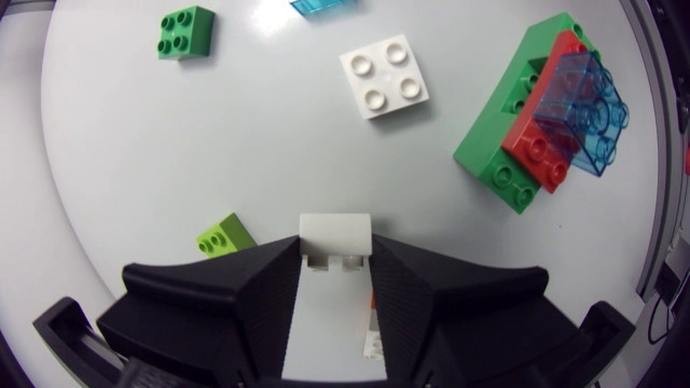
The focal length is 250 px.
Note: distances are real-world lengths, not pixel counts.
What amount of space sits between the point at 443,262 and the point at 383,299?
0.096 ft

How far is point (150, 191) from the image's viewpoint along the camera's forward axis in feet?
0.566

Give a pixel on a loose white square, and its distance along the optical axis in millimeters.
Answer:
(387, 78), 97 millimeters

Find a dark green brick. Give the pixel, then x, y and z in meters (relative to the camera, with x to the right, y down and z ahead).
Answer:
(185,31), at (-0.087, -0.085, 0.107)

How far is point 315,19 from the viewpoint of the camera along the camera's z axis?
0.364 feet

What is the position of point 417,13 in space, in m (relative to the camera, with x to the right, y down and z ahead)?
(0.043, -0.083, 0.100)

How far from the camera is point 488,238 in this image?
0.128m

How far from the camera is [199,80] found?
13.3 centimetres

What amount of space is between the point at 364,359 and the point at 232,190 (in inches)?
7.69

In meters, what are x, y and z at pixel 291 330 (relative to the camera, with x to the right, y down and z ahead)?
(-0.038, 0.140, 0.187)

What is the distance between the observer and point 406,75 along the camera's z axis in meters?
0.092

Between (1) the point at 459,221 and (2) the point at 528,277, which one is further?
(1) the point at 459,221

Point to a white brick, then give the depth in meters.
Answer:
(335, 231), 0.103 meters

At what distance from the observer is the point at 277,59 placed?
12.1 cm

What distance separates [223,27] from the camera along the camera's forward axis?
120 millimetres

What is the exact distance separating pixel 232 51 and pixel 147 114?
9.6 cm

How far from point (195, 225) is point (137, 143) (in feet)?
0.298

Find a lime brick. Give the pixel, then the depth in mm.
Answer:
[228,231], 144 mm

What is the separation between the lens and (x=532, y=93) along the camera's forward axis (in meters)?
0.067

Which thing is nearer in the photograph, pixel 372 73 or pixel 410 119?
pixel 372 73

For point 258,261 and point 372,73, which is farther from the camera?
point 372,73
